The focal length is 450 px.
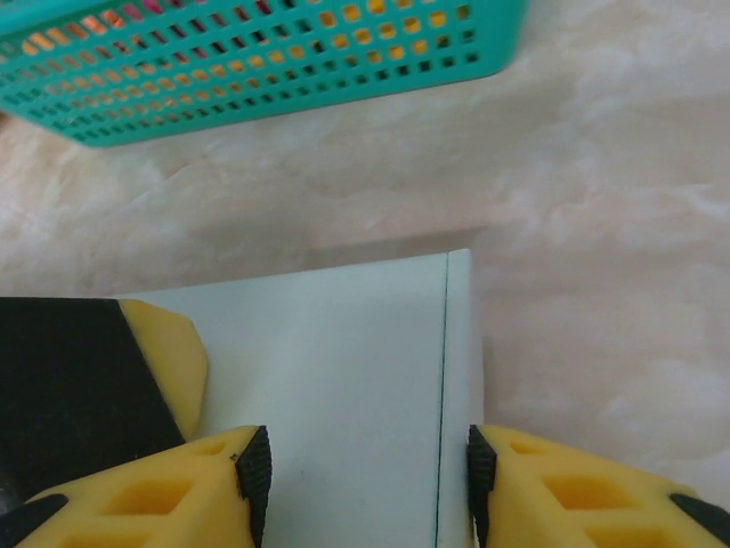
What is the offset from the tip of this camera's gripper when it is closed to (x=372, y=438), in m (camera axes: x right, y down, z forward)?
(0.001, 0.003, 0.014)

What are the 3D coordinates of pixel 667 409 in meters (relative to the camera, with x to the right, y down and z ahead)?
(0.095, 0.041, 0.140)

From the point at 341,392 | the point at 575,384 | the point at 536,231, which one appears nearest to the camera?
the point at 341,392

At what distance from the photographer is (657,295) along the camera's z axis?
0.154 m

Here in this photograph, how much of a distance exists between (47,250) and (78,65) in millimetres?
123

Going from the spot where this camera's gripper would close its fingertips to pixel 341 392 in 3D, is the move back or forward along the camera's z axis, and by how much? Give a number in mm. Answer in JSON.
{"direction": "forward", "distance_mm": 24}

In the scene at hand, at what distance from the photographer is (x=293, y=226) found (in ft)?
0.723

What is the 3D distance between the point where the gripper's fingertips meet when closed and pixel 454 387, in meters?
0.027

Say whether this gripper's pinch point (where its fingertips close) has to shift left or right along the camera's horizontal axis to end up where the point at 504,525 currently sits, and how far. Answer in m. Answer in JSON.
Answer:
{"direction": "right", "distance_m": 0.021}

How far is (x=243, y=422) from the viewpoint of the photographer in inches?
4.79

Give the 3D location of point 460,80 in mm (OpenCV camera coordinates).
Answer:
(47, -97, 219)

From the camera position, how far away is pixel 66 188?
0.980 feet

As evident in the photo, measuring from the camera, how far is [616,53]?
0.201 metres

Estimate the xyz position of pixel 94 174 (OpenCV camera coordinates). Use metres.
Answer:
(-0.180, -0.070, 0.295)

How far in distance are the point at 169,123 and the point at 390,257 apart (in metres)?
0.167

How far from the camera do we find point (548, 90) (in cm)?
20.5

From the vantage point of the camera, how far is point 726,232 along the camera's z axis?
155 millimetres

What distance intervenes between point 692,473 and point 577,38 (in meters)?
0.190

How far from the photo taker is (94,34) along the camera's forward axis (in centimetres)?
19.0

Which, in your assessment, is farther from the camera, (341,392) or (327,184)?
(327,184)

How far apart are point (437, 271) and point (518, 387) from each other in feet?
0.187

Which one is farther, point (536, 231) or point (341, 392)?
point (536, 231)

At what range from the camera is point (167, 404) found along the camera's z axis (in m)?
0.100

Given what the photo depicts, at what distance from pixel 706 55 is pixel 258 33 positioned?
0.624 feet

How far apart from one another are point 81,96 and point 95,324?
0.206 meters

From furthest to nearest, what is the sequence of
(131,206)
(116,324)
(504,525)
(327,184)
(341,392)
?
(131,206)
(327,184)
(341,392)
(116,324)
(504,525)

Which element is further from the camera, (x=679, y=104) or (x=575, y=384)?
(x=679, y=104)
